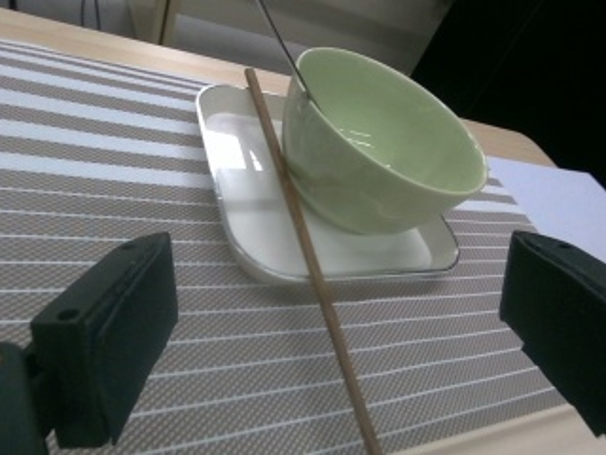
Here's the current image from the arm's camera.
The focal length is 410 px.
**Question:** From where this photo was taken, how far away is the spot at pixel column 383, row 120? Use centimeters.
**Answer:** 27.6 centimeters

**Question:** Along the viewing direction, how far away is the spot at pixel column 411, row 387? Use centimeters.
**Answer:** 19.6 centimeters

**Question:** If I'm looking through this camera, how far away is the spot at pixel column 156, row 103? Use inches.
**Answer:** 10.1 inches

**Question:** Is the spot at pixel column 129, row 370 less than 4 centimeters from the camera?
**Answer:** No

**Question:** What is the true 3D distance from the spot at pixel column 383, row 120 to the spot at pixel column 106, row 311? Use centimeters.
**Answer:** 24.2 centimeters

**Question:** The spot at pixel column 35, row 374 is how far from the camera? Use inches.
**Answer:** 2.4 inches

